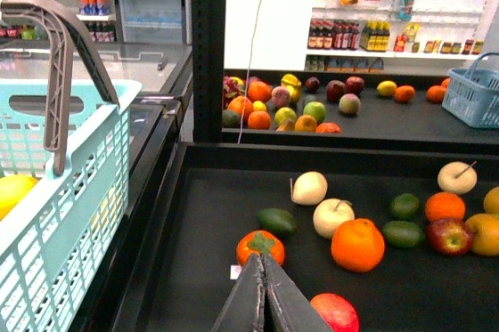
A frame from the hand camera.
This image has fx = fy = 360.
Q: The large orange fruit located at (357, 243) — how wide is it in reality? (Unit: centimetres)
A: approx. 9.5 centimeters
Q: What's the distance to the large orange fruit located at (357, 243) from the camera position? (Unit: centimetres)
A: approx. 64.2 centimeters
